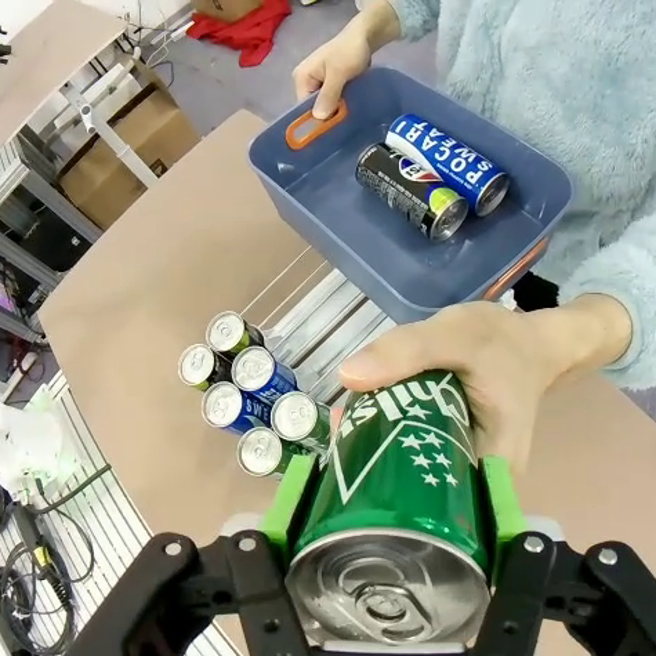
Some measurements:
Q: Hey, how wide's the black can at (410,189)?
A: About 5.0 centimetres, judging by the image.
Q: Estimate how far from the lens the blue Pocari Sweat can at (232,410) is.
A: It's about 52.4 centimetres away.
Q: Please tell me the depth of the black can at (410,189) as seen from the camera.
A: 44.9 centimetres or so.
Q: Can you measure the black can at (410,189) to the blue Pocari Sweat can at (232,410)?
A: approx 29.9 centimetres
